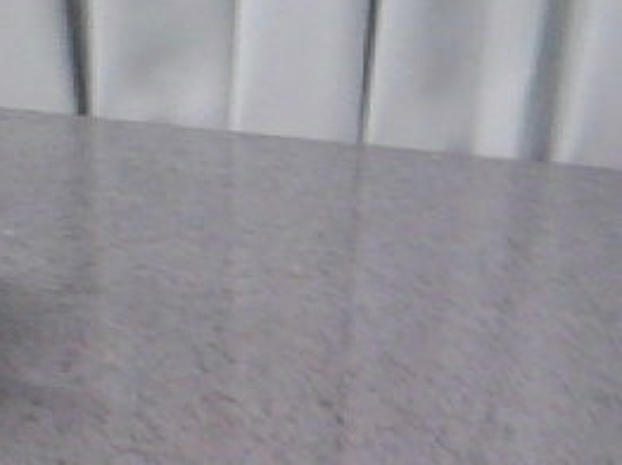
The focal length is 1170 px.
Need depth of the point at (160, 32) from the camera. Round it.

31 in

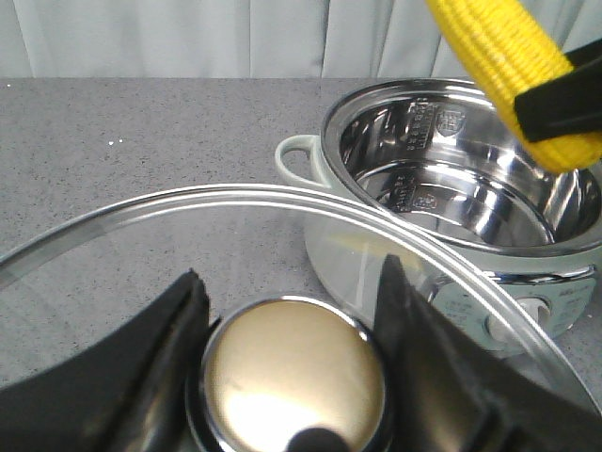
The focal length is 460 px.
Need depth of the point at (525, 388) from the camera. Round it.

3 in

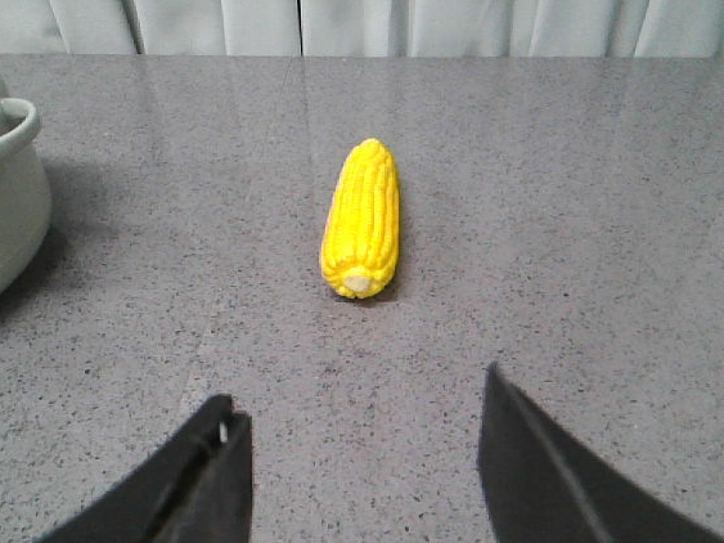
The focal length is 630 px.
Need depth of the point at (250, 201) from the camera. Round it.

20 in

